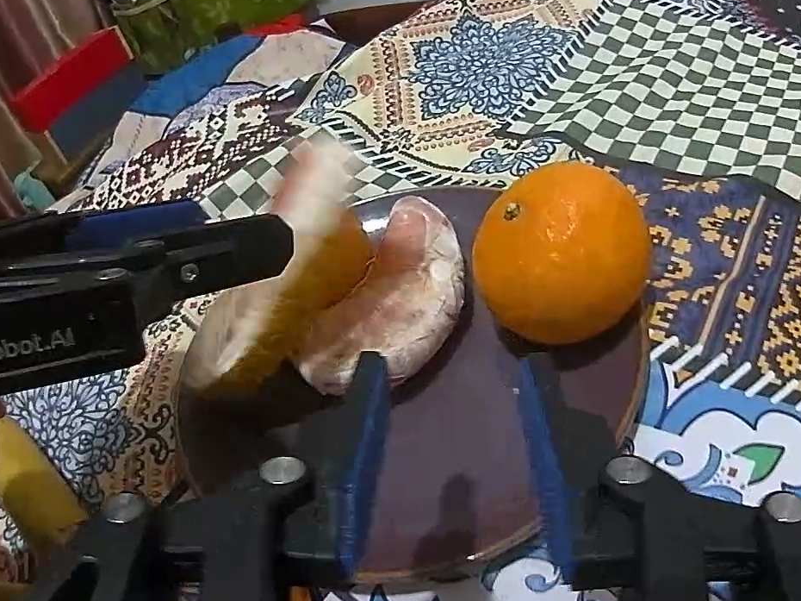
**Question:** What distance separates the peeled pomelo segment seen at (404, 309) from the dark purple plate seen at (456, 500) in cm? Answer in a sentence.
**Answer:** Between the peeled pomelo segment seen at (404, 309) and the dark purple plate seen at (456, 500), the distance is 7.5 centimeters.

**Question:** How wide is the large round orange, so I know how far to open the claw in cm? Answer in a sentence.
**Answer:** The estimated width of the large round orange is 6.3 centimeters.

**Question:** which is deeper the peeled pomelo segment seen at (404, 309) or the dark purple plate
Answer in a sentence.
**Answer:** Between the peeled pomelo segment seen at (404, 309) and the dark purple plate, the one lying at greater depth is the peeled pomelo segment.

